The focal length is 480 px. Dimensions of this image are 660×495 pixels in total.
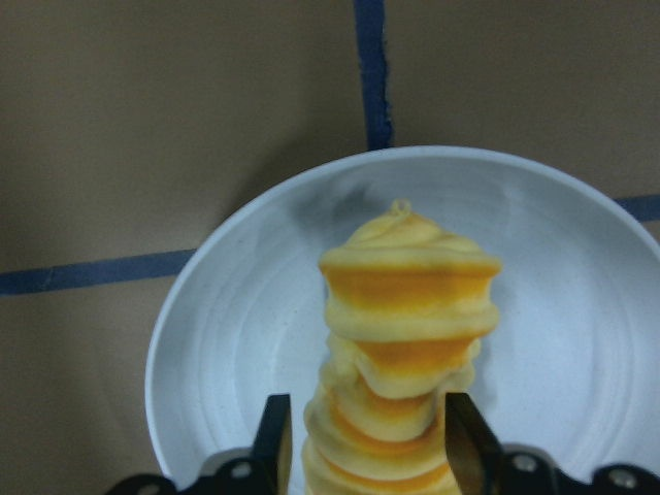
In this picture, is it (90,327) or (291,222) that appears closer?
(291,222)

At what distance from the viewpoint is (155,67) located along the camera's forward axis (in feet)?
0.551

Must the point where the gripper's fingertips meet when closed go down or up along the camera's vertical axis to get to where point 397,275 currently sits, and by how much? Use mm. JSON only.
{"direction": "up", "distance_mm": 49}

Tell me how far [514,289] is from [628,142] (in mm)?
65

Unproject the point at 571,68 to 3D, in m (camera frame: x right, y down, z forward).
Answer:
(0.081, -0.061, 0.162)

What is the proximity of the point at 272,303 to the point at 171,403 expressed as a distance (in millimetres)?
54

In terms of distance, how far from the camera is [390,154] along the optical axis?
0.148 m

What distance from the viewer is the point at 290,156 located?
0.576 ft

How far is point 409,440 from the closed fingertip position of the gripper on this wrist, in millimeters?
15

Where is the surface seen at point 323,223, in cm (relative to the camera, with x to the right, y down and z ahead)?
(-0.3, -0.9, 17.3)

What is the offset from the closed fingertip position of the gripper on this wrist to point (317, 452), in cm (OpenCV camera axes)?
(-1.7, 1.4, 0.8)

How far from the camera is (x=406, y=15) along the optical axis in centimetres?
15.9

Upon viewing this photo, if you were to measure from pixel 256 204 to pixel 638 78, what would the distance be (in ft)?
0.444

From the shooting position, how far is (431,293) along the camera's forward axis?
0.471 feet

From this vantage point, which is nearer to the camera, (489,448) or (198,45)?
(489,448)

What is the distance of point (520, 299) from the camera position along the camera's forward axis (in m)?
0.186

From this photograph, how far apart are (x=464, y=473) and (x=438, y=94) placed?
0.396 ft

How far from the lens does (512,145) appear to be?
0.171m

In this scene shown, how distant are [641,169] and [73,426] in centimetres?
25.8

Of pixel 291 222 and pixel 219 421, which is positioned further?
pixel 219 421

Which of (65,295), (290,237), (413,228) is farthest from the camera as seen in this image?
(65,295)

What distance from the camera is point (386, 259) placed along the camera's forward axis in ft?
0.467

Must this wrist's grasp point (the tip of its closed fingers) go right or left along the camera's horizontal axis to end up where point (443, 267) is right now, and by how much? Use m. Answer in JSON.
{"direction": "right", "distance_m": 0.022}

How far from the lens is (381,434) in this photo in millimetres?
153

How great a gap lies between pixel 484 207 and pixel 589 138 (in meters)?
0.045

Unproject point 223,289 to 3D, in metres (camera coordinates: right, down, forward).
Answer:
(-0.040, 0.015, 0.177)

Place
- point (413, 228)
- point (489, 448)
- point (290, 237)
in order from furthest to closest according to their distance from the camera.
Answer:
1. point (290, 237)
2. point (413, 228)
3. point (489, 448)
